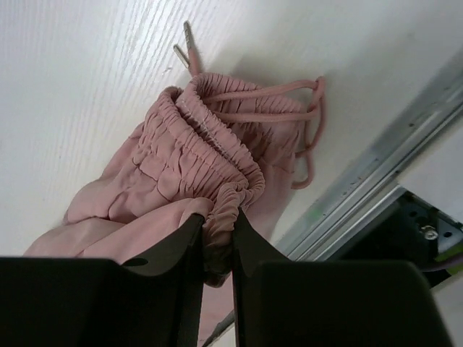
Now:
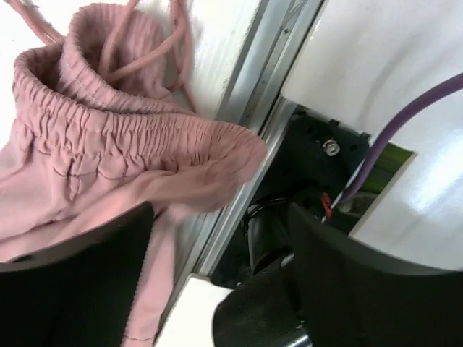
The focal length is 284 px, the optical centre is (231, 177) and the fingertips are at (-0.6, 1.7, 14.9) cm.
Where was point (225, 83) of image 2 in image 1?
[350, 161]
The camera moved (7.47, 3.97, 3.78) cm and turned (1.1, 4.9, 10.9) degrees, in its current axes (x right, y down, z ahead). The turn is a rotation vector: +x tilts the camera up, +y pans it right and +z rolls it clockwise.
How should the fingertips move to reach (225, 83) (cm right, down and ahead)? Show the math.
Match in image 1: (350, 161)
Lens distortion: small
Without the rotation = (350, 161) rotated by (-1.1, -4.9, -10.9) degrees = (318, 148)
Parallax in x = 318 - 225 = 93 px
Pixels from centre = 318 - 231 = 87 px
Depth = (focal length × move right - pixels from centre × move ahead) / parallax = (284 × 7.47 - 87 × 3.78) / 93 = (2121.48 - 328.86) / 93 = 1792.62 / 93 = 19.3 cm
Right of the camera = (x - centre x) × depth / focal length = (225 - 231) × 19.3 / 284 = -0.4 cm
Down from the camera = (y - centre y) × depth / focal length = (83 - 177) × 19.3 / 284 = -6.4 cm
Offset = (right, down, depth) - fingertips = (-0.4, -6.4, 19.3) - (-0.6, 1.7, 14.9) = (0.2, -8.1, 4.4) cm
Between the fingers? no
